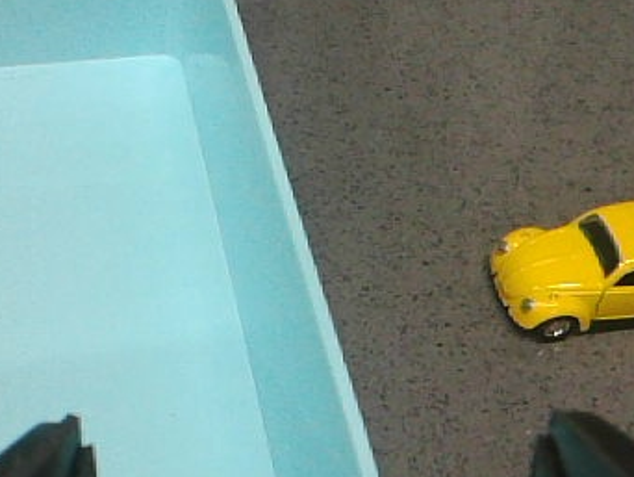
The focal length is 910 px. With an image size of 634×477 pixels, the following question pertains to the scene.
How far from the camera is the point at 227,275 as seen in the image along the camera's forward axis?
385 mm

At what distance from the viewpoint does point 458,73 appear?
489 mm

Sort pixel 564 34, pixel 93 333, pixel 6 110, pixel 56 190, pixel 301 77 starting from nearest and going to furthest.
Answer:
pixel 93 333 < pixel 56 190 < pixel 6 110 < pixel 301 77 < pixel 564 34

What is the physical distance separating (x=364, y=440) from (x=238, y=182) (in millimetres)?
147

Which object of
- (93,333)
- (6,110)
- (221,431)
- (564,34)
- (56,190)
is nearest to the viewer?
(221,431)

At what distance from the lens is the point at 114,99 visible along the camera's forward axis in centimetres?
44.8

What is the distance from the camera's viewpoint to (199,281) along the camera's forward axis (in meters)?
0.382

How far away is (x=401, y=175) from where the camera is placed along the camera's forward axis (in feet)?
1.426

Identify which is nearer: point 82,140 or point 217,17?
point 217,17

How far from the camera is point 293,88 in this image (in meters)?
0.470

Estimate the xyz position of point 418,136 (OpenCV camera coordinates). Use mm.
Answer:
(50, -51, 454)

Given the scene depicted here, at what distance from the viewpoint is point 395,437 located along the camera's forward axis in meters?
0.343

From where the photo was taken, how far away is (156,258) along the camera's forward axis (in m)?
0.388

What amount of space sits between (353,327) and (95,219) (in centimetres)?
12.3

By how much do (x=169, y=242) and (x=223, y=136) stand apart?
2.23 inches

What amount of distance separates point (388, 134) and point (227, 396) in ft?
0.557

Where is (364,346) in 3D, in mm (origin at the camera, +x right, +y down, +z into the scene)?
(19, 44, 369)

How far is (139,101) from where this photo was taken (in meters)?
0.449

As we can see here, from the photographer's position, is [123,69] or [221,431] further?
[123,69]

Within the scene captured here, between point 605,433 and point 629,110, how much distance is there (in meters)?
0.409

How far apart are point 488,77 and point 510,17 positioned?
0.187ft

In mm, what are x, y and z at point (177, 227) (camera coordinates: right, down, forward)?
(-62, -5, 400)

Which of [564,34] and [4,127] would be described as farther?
[564,34]
